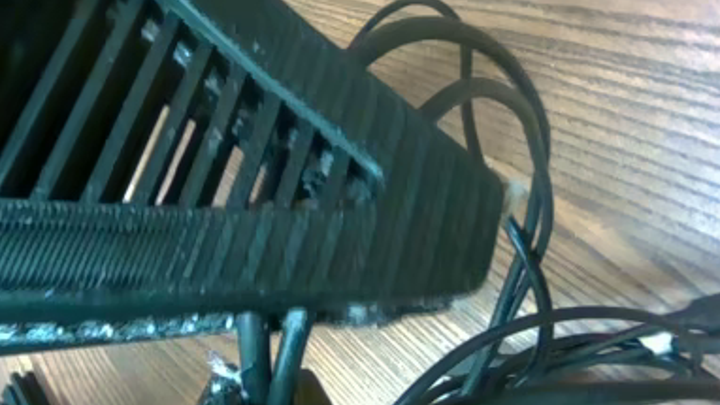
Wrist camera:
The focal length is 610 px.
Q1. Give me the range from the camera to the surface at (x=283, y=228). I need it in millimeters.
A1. I'd say 65 mm.

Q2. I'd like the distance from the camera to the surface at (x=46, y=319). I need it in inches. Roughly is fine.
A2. The surface at (x=46, y=319) sits about 2 in away.

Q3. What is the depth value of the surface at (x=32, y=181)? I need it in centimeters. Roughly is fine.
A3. The camera is 6 cm from the surface at (x=32, y=181).

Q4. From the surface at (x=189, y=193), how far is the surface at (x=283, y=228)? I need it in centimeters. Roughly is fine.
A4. Just about 1 cm.

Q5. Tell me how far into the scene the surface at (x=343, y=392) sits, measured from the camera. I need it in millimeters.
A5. It's 356 mm away.

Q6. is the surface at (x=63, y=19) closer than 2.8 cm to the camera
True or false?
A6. false

